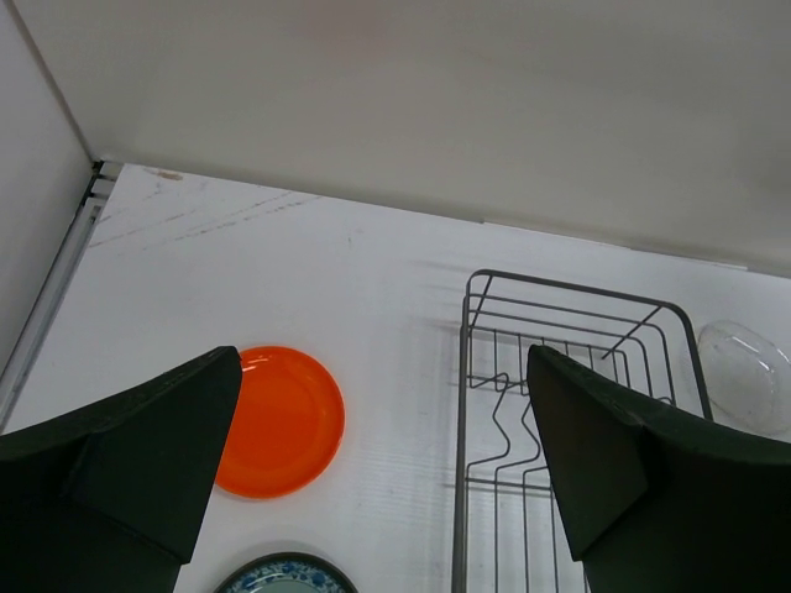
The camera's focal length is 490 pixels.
Query: Find the left/right offset of the orange plate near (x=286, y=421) relative to the tips of the gripper. Measure in inches. No need to be exact. Number only. Use signs: + is left.
Result: 4
Query: How much more forward travel do the fingers need to be level with the rack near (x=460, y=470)? Measure in inches. No need to be exact. Number only.
Result: 4
Query: By how much, and which way, is the rack off to the side of the gripper? Measure in inches. No need to be exact. Number only. Positive means left.
Result: -3
